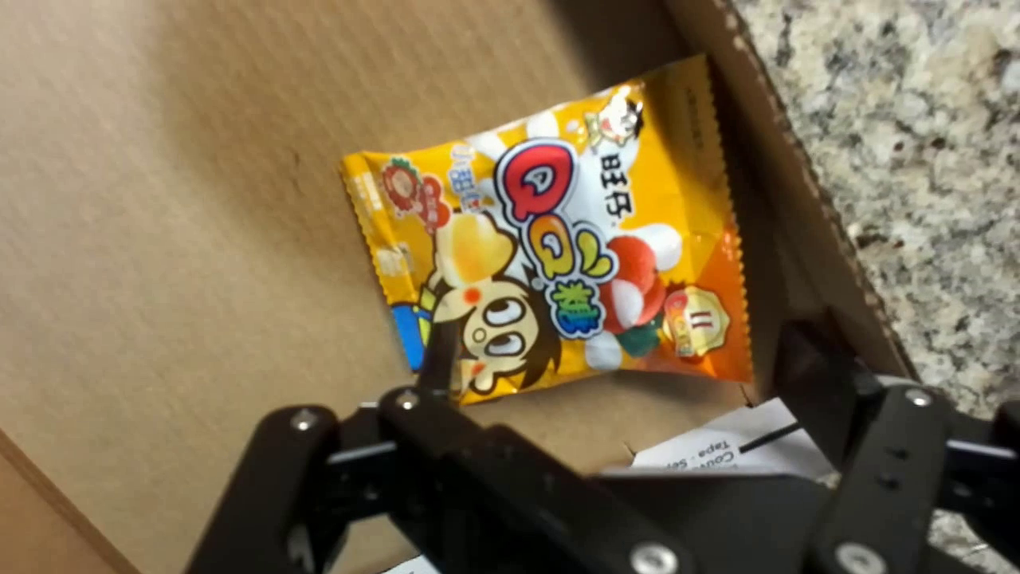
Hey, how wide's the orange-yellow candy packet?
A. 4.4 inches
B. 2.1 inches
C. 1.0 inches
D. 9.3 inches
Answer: A
